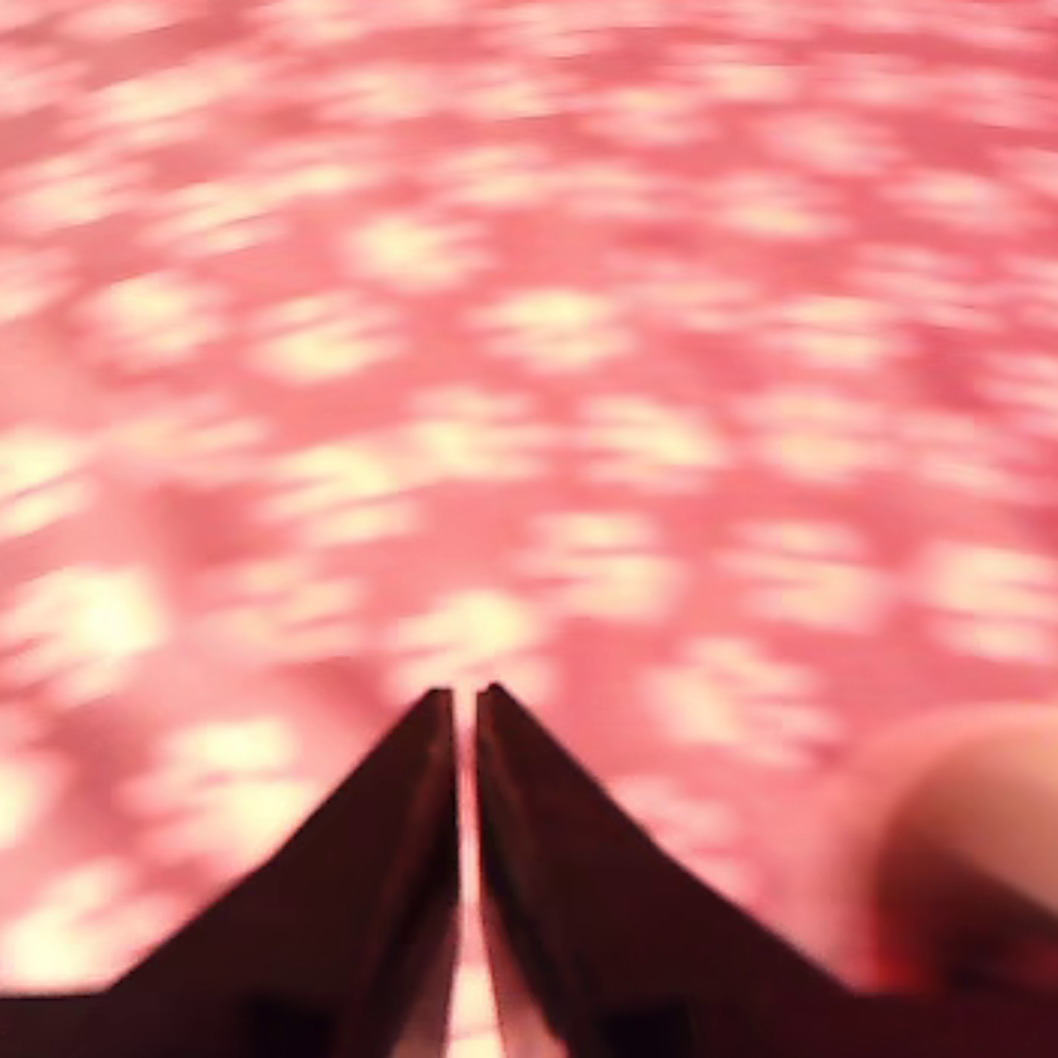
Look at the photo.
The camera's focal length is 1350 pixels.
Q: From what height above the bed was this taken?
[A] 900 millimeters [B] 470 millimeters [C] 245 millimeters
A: C
